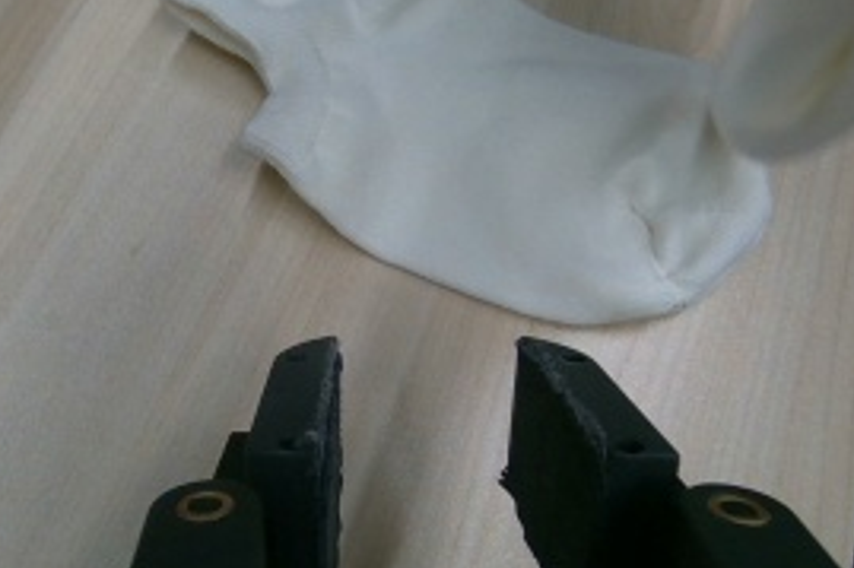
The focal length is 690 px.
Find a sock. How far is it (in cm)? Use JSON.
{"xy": [500, 147], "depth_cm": 16.8}
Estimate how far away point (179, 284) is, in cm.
14.8
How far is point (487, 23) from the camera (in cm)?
17.8
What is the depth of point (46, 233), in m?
0.147
